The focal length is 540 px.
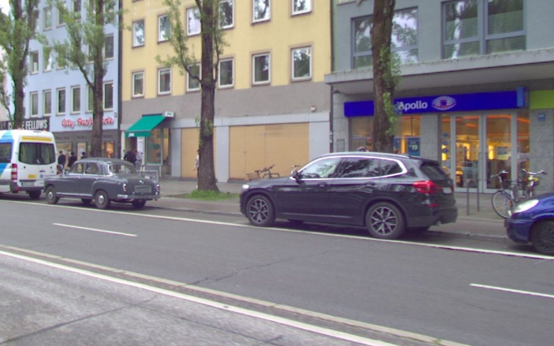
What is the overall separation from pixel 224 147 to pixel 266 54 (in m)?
4.92

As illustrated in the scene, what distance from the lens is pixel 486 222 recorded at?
1355cm

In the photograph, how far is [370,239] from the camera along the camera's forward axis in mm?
10712

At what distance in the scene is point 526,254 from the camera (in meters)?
9.43

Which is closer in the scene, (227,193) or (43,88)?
(227,193)

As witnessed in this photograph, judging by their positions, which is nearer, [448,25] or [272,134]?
[448,25]

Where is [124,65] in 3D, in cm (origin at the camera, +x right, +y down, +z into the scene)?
(-921, -630, 3153)

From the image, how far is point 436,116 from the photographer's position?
21493 millimetres

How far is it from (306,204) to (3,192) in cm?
1261

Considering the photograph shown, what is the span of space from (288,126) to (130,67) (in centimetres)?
1176

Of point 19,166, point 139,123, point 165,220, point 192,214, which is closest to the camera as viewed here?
point 165,220

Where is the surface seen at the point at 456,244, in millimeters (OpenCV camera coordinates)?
(3136, 1227, 10362)

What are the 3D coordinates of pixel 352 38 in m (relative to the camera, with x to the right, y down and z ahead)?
(3.12, -5.52, 23.33)

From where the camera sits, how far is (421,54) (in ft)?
71.2

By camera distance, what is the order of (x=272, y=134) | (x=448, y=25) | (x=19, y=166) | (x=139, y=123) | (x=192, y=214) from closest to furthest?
1. (x=192, y=214)
2. (x=19, y=166)
3. (x=448, y=25)
4. (x=272, y=134)
5. (x=139, y=123)

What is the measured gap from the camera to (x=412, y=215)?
10.5 m

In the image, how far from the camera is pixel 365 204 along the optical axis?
36.2 feet

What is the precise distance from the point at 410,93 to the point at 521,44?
3.98 meters

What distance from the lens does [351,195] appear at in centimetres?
1114

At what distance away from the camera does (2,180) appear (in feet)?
60.9

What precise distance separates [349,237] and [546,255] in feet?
10.4

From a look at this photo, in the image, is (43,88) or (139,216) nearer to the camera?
(139,216)

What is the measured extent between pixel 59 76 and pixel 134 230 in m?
28.0
